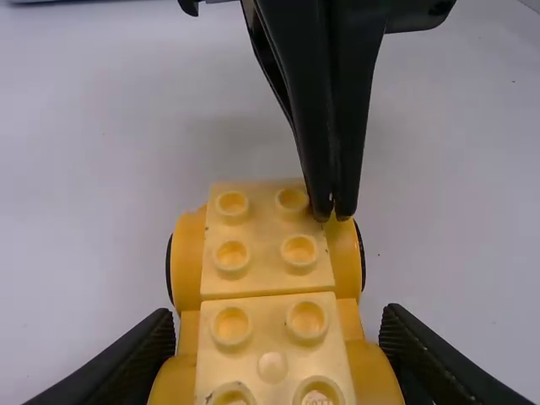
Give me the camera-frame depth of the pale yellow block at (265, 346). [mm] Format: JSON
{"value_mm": 71}
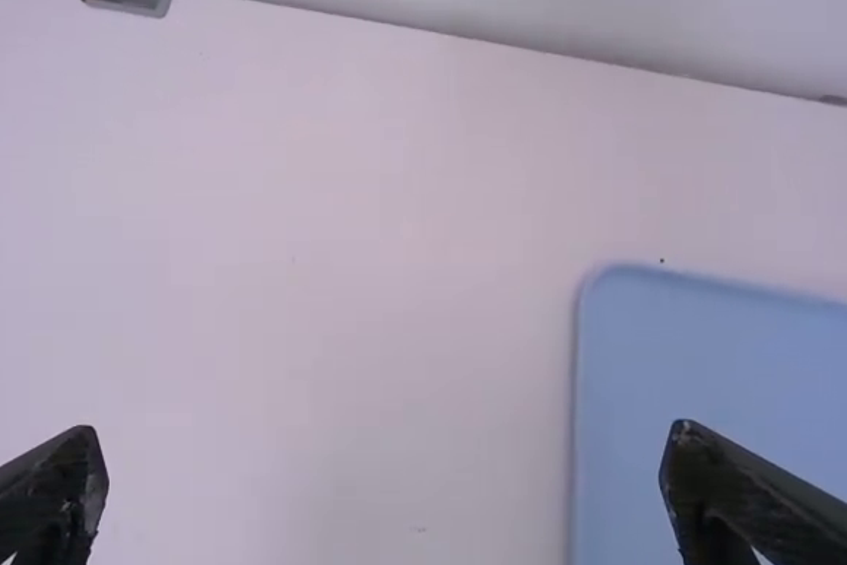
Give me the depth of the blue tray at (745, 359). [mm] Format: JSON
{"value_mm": 364}
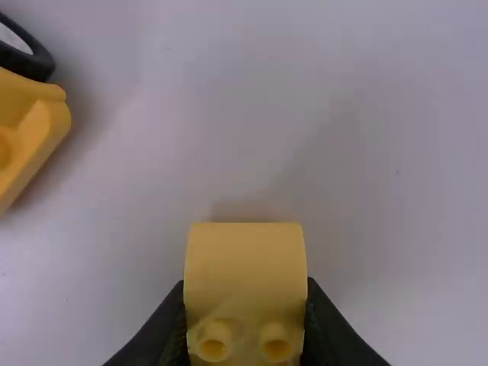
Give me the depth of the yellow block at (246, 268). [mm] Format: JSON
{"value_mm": 76}
